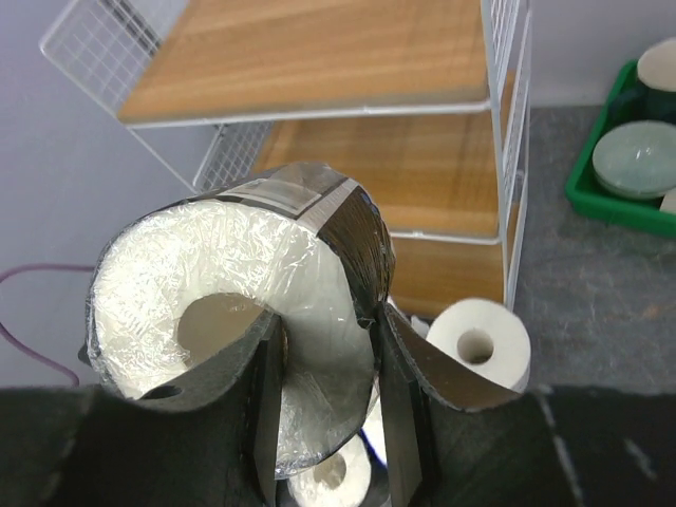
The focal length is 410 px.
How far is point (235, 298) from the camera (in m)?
0.130
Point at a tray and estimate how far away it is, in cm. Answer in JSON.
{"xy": [589, 200], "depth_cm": 52.2}
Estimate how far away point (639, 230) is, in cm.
53.7
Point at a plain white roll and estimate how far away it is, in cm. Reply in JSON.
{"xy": [477, 332], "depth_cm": 45.2}
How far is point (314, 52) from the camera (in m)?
0.277
